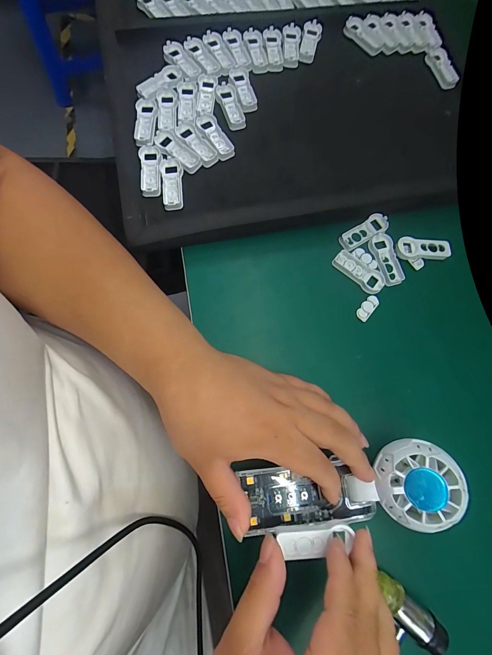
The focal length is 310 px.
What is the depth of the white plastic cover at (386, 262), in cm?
32.6
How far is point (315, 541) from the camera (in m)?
0.21
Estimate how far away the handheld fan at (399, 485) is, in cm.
24.0
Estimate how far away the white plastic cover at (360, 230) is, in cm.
33.1
